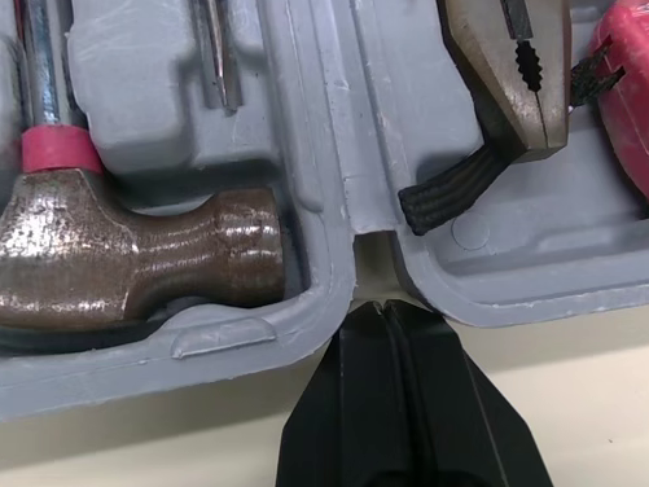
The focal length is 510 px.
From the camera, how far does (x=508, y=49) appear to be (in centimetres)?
9.6

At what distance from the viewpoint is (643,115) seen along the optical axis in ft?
0.311

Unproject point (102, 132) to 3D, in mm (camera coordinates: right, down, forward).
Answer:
(-37, -18, 87)

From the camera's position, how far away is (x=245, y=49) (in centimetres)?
9.4

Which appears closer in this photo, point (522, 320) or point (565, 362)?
point (522, 320)

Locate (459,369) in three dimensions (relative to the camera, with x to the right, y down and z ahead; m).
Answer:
(0.020, 0.019, 0.074)

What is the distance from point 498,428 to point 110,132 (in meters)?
0.076

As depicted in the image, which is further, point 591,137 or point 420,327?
point 591,137

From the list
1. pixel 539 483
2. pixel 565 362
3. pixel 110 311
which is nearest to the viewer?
pixel 539 483

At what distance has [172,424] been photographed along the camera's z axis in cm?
9.5

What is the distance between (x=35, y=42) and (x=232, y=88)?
0.034 meters

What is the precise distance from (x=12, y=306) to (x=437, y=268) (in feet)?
0.218

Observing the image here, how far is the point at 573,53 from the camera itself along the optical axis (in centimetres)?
10.8

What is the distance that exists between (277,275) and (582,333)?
0.068 metres

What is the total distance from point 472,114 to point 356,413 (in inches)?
2.26

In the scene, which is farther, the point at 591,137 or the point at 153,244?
the point at 591,137

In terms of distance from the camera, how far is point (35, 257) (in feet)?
0.259

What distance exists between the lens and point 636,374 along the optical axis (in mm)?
104

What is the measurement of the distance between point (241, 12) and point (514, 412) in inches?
3.20

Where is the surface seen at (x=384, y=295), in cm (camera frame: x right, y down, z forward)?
(1.2, 1.1, 10.2)

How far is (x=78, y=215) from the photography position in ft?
0.268

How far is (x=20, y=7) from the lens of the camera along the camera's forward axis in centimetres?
9.3

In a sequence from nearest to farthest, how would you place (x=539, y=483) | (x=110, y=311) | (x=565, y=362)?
1. (x=539, y=483)
2. (x=110, y=311)
3. (x=565, y=362)
